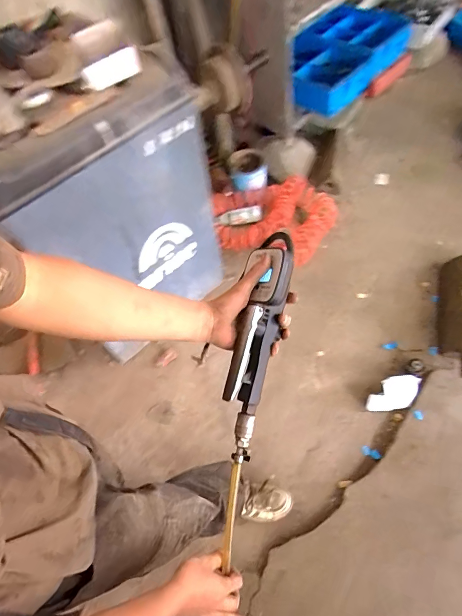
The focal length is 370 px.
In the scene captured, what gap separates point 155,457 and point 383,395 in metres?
0.81

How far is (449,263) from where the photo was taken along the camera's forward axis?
5.016 ft

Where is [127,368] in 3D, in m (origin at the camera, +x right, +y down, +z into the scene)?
(-0.385, 0.234, 1.386)

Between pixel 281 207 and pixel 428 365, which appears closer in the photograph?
pixel 428 365

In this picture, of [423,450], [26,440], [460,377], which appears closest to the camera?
[26,440]

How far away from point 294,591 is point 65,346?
1162 mm

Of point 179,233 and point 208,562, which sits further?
point 179,233

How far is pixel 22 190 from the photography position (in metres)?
0.93

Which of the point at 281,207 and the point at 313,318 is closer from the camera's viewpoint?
the point at 313,318

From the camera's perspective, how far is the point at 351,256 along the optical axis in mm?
1570

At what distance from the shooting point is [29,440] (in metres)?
0.43

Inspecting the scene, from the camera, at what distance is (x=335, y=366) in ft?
4.45

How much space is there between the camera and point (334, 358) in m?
1.37

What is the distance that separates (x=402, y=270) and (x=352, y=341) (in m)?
0.40

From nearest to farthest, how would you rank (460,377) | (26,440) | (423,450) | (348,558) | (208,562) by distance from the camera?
1. (26,440)
2. (208,562)
3. (348,558)
4. (423,450)
5. (460,377)

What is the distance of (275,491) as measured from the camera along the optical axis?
3.436ft

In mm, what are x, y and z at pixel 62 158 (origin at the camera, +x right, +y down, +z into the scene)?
(-385, -330, 930)

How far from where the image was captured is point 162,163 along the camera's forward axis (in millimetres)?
1077

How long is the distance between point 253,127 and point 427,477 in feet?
5.44

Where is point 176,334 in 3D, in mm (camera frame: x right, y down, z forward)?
(-71, 39, 491)

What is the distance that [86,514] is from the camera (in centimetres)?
44.7

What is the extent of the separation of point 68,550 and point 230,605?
262mm

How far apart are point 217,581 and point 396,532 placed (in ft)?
2.64
